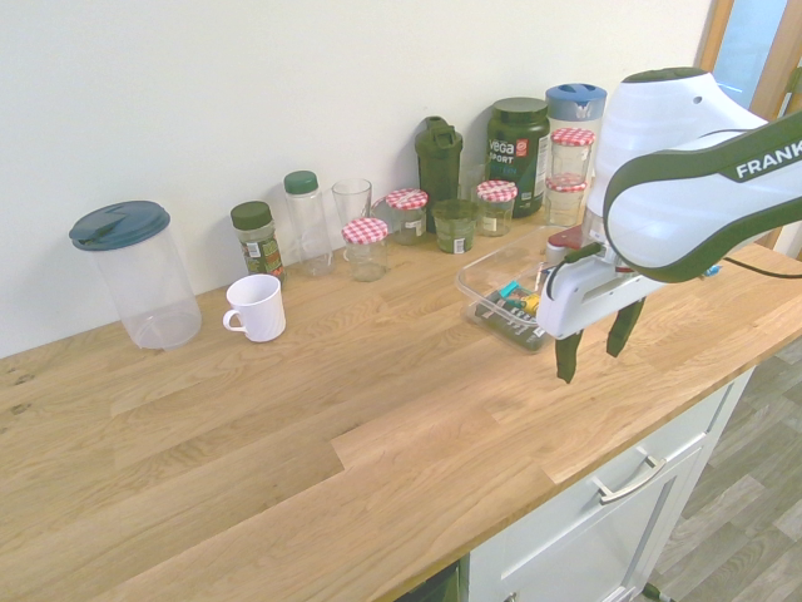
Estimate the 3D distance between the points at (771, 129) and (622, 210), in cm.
10.1
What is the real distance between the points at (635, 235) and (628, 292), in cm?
20.8
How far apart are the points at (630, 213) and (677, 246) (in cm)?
4.0
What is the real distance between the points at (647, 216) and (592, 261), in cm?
15.8
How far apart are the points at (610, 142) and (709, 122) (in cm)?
7.8
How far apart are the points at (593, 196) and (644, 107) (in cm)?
9.9
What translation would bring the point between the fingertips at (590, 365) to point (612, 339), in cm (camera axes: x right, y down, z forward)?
3.1, -3.3, 0.7
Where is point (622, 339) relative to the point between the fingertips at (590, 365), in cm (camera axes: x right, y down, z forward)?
3.7, -3.4, -0.7
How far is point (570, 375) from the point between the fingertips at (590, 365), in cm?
5.3
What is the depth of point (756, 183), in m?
0.307
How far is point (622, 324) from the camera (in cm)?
61.8
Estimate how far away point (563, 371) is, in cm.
60.8
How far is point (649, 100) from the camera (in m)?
0.417
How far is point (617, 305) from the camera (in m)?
0.555
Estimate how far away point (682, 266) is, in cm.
35.8
